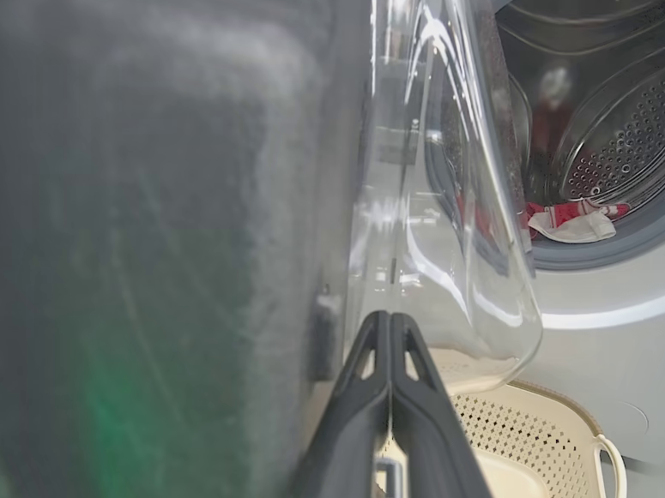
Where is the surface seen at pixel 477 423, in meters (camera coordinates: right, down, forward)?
(0.213, 0.259, 0.576)

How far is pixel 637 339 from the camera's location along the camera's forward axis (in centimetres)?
46.0

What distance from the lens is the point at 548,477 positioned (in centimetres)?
52.6

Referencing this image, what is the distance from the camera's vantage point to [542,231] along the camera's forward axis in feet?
1.649

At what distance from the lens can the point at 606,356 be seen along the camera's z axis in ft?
1.598

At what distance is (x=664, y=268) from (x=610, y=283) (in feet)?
0.197

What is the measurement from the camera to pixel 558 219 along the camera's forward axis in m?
0.505

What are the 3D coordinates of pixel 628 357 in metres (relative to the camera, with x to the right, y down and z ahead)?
(0.380, 0.139, 0.476)

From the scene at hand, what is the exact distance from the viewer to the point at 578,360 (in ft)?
1.658

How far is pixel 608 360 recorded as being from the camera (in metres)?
0.488

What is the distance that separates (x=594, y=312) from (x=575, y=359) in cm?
7.4

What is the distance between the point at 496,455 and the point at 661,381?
251 millimetres

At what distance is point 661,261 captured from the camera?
0.428 metres

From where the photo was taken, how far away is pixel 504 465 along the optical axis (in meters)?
0.562

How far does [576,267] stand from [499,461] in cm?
31.3

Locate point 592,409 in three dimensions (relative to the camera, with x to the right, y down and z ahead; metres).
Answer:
(0.370, 0.229, 0.532)
